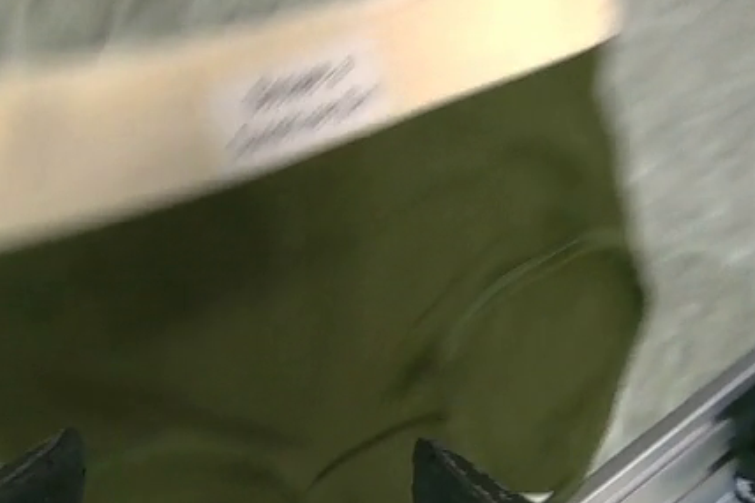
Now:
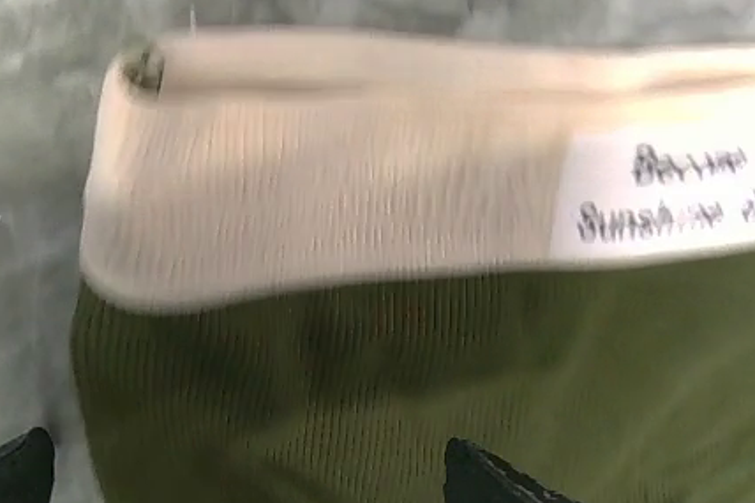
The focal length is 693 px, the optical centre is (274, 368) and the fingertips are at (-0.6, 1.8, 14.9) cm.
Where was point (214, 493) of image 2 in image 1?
[64, 402]
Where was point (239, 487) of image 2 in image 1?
[82, 400]
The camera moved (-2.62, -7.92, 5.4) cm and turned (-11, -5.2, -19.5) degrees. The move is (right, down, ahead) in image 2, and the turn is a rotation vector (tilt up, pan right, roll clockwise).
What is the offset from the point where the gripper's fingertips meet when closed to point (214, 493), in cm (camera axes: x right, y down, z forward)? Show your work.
Same point in image 1: (64, 402)
Lens distortion: small
Corrected for the turn = (64, 402) rotated by (11, 5.2, 19.5) degrees = (150, 210)
Disparity in y = 210 − 493 = -283 px
Pixels from centre = 210 − 368 = -158 px
Depth = (focal length × move down − pixels from centre × move ahead) ÷ disparity = (693 × (-7.92) − (-158) × 5.4) ÷ (-283) = (-5488.56 − (-853.2)) ÷ (-283) = -4635.36 ÷ (-283) = 16.4 cm
Right of the camera = (x − centre x) × depth ÷ focal length = (214 − 274) × 16.4 ÷ 693 = -1.4 cm
Down from the camera = (y − centre y) × depth ÷ focal length = (493 − 368) × 16.4 ÷ 693 = 3.0 cm
From the fingertips = (right, down, depth) − fingertips = (-1.4, 3.0, 16.4) − (-0.6, 1.8, 14.9) = (-0.8, 1.2, 1.5) cm
Between the fingers? no
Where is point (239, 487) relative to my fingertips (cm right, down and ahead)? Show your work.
Same point in image 1: (82, 400)
Lens distortion: small
Corrected for the turn = (82, 400) rotated by (11, 5.2, 19.5) degrees = (167, 214)
Disparity in y = 214 − 487 = -273 px
Pixels from centre = 214 − 368 = -154 px
Depth = (focal length × move down − pixels from centre × move ahead) ÷ disparity = (693 × (-7.92) − (-154) × 5.4) ÷ (-273) = (-5488.56 − (-831.6)) ÷ (-273) = -4656.96 ÷ (-273) = 17.1 cm
Right of the camera = (x − centre x) × depth ÷ focal length = (239 − 274) × 17.1 ÷ 693 = -0.9 cm
Down from the camera = (y − centre y) × depth ÷ focal length = (487 − 368) × 17.1 ÷ 693 = 2.9 cm
From the fingertips = (right, down, depth) − fingertips = (-0.9, 2.9, 17.1) − (-0.6, 1.8, 14.9) = (-0.3, 1.1, 2.2) cm
Between the fingers? no
